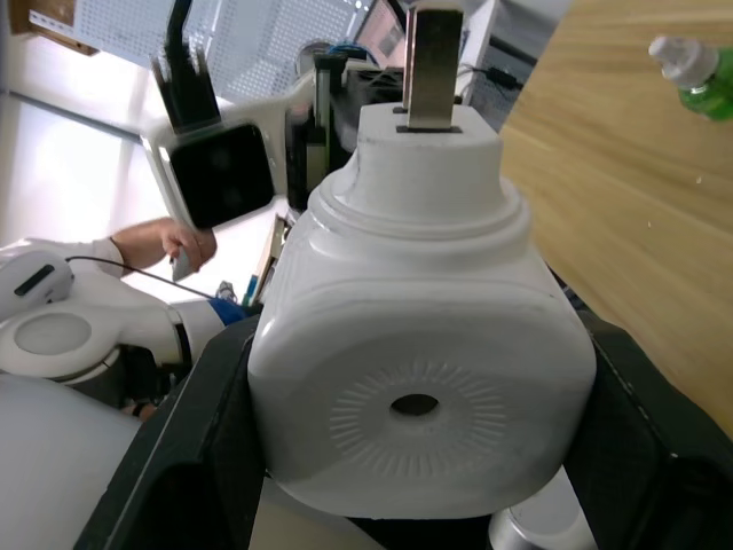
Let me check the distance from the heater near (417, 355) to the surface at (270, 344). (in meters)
About 0.022m, straight-line.
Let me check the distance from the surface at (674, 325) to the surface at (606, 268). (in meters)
About 0.088m, straight-line.
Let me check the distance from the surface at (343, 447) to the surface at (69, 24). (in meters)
About 1.774m, straight-line.
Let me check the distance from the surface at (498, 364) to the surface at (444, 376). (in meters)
About 0.008m, straight-line.
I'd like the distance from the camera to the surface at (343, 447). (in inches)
The surface at (343, 447) sits about 3.1in away.
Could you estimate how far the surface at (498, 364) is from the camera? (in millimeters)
Estimated at 68mm.
